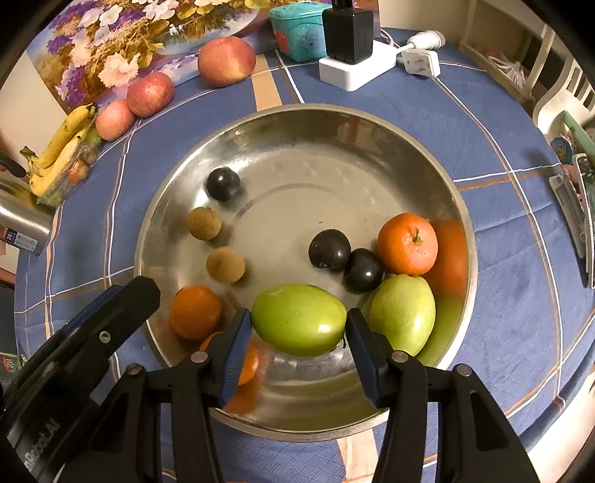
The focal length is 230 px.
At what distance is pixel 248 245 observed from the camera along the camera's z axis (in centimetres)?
16.3

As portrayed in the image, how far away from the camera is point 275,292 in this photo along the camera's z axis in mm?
111

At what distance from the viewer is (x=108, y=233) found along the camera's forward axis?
0.630 feet

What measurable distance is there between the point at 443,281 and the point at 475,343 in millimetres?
60

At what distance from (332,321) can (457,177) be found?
16.5cm

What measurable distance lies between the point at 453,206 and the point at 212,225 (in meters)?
0.164

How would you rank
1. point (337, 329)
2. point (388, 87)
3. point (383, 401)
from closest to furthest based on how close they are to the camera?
point (383, 401) → point (337, 329) → point (388, 87)

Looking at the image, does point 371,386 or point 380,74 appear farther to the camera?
point 380,74

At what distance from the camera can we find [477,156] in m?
0.153

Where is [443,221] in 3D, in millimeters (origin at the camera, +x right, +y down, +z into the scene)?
(97, -23, 127)

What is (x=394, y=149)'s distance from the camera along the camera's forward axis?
0.143 meters

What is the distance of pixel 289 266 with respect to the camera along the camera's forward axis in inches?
6.10

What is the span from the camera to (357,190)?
16.1cm

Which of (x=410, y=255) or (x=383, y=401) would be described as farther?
(x=410, y=255)

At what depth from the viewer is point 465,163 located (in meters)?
0.154

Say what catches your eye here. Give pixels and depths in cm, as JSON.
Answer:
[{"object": "smooth green oval fruit", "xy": [299, 325], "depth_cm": 9.9}, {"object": "stemmed mandarin", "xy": [407, 243], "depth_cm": 11.6}]

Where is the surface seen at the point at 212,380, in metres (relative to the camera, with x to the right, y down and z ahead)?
(-0.030, 0.044, 0.068)

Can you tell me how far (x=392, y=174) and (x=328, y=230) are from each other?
0.230 feet
